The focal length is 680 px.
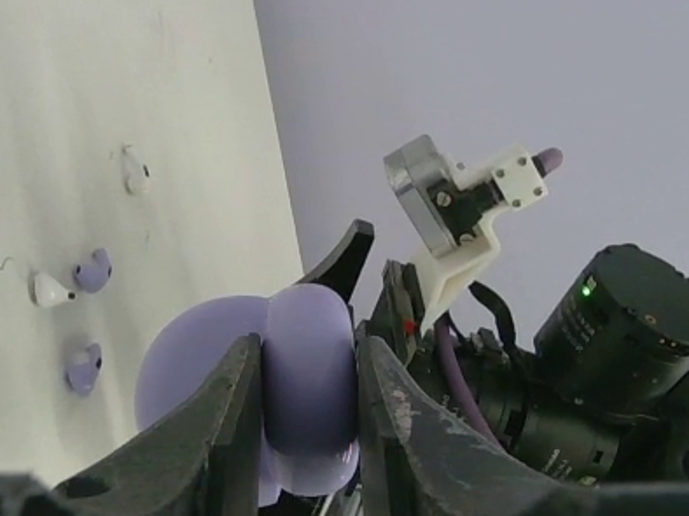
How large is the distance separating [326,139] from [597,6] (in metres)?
0.341

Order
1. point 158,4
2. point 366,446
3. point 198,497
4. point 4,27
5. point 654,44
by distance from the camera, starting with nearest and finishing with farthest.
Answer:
point 198,497, point 366,446, point 4,27, point 158,4, point 654,44

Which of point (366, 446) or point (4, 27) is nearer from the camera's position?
point (366, 446)

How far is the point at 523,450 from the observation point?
30.2 cm

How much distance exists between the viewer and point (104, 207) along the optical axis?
15.00 inches

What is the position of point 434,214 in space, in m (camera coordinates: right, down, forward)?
(0.035, -0.017, 0.270)

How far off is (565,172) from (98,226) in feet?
1.895

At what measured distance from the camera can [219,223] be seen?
21.77 inches

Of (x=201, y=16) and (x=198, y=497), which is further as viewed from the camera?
(x=201, y=16)

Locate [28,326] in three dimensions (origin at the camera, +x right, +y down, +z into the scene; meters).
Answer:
(-0.142, 0.031, 0.300)

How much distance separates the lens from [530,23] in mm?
783

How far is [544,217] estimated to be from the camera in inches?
31.55

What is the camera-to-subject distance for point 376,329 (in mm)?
273

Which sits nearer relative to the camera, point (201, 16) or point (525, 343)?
point (201, 16)

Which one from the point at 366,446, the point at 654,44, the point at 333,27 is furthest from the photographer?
the point at 333,27

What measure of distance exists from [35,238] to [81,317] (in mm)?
48

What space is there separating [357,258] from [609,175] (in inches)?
21.02

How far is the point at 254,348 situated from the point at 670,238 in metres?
0.752

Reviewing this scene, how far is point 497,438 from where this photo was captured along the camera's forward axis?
300 millimetres

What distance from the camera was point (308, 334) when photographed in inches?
5.50

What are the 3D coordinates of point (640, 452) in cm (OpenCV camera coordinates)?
(13.4, 8.8, 31.0)

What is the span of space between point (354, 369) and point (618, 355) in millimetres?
165

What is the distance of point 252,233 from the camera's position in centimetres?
63.7
